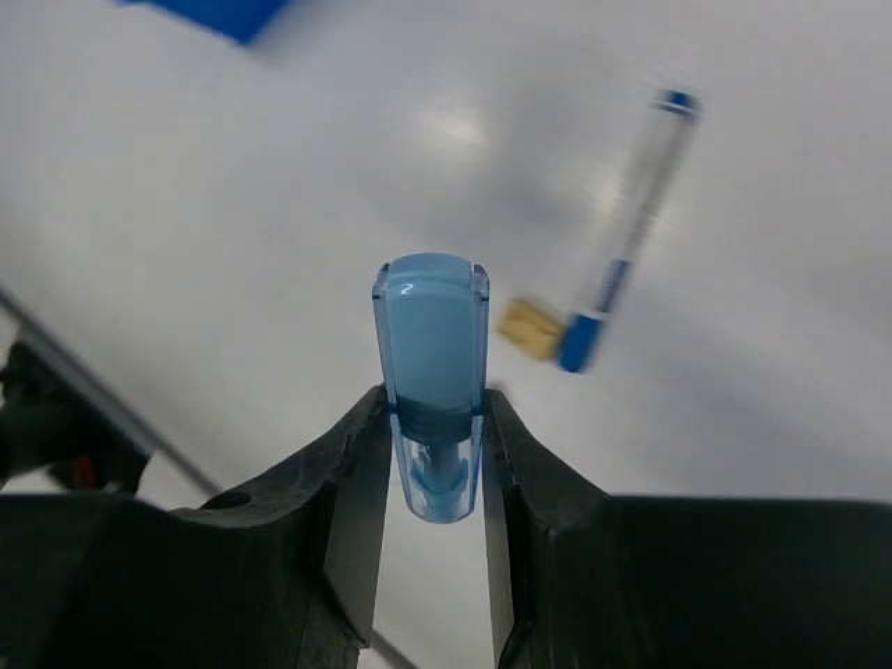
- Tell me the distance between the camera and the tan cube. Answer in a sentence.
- It's roughly 11.6 inches from the lens.
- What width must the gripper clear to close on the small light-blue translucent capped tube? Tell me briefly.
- Maybe 1.0 inches.
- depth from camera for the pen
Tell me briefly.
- About 10.9 inches from the camera.
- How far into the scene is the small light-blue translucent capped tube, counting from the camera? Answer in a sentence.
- It's 5.0 inches away.
